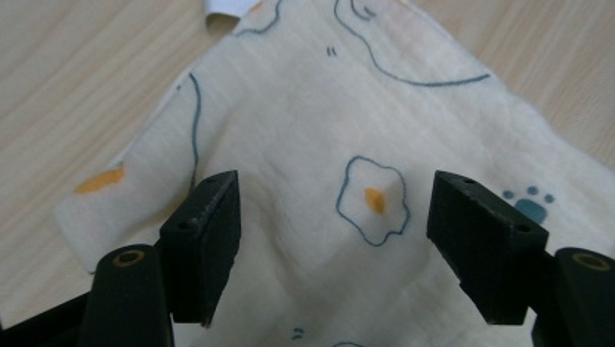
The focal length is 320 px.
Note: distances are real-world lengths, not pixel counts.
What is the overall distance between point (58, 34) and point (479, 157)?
0.597 feet

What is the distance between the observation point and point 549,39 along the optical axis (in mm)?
140

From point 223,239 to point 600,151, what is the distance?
0.488ft

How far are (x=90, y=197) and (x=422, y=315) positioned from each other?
0.403 feet

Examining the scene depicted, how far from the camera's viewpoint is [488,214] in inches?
2.78

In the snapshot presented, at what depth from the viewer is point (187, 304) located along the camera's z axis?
0.07 metres

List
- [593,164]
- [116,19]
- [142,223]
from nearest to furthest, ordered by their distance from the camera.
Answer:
[142,223]
[593,164]
[116,19]

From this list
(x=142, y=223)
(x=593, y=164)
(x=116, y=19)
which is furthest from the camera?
(x=116, y=19)

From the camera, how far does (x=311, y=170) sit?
120 millimetres

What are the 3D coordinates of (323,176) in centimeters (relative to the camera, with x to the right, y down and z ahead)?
(0.6, 0.1, 12.0)

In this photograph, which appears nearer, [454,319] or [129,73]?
[454,319]

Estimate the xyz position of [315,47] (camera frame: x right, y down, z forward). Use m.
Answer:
(0.003, -0.051, 0.130)

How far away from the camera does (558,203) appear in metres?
0.12

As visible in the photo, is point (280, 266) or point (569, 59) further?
point (569, 59)

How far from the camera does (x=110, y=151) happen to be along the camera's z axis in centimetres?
12.6

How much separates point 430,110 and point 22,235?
16.0 centimetres

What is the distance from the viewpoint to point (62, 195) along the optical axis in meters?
0.12

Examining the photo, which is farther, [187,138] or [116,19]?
[116,19]

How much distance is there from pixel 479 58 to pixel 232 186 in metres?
0.12

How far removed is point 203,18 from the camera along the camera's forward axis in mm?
141

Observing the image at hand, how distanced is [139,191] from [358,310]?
0.274 feet

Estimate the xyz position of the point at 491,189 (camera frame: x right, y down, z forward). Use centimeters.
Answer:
(6.5, 0.6, 11.2)

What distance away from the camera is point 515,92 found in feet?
0.44
